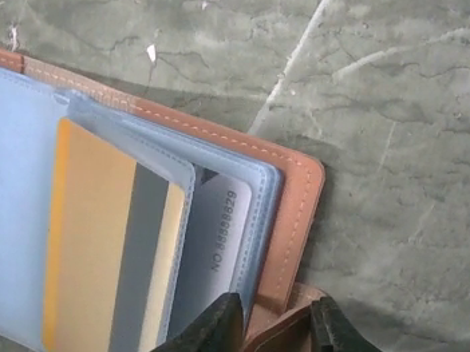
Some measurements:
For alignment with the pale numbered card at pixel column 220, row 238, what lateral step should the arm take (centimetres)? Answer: 1.9cm to the left
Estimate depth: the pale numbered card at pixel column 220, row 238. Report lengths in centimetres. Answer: 15.2cm
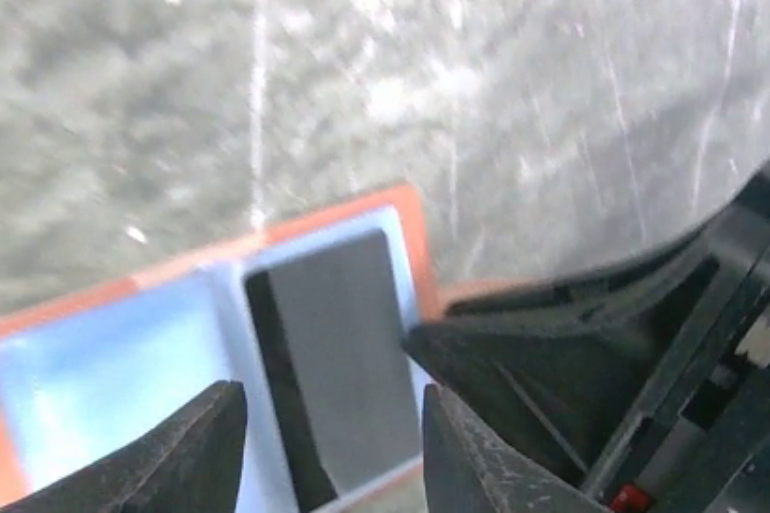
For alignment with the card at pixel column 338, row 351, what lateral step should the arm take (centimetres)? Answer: 1.0cm to the left
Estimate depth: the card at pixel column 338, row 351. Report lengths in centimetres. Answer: 25.1cm
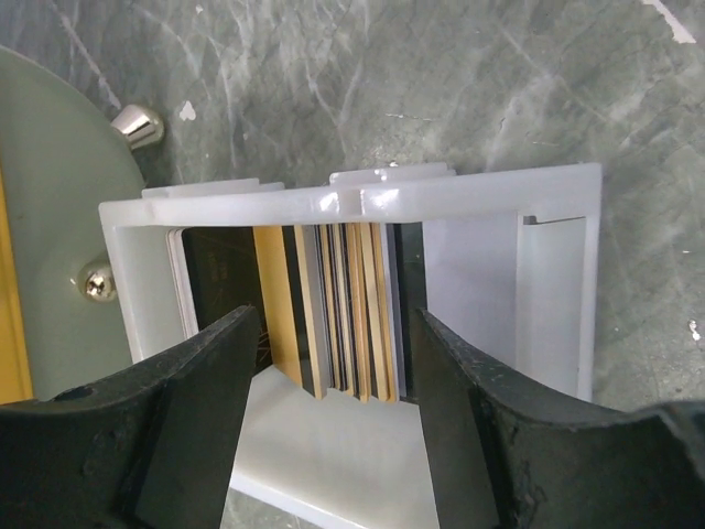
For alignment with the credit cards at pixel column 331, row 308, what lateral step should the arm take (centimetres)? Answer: 1.1cm to the left
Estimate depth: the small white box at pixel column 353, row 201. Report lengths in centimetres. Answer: 11.4cm
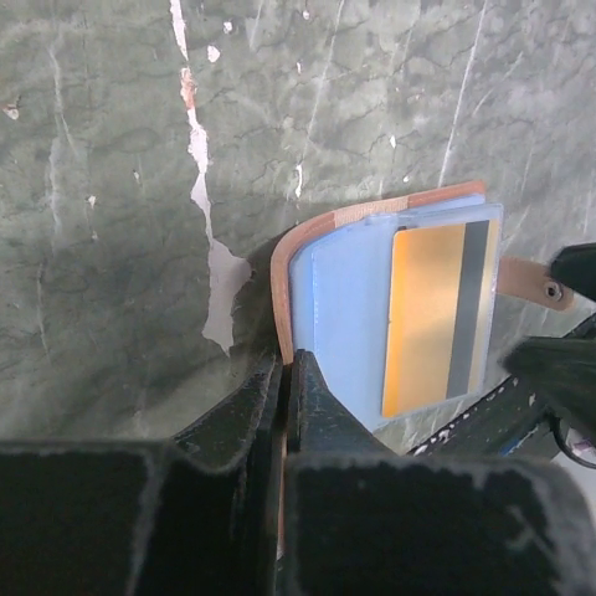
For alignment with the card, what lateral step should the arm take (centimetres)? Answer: 4.9cm to the right
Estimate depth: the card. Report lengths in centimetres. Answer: 20.4cm
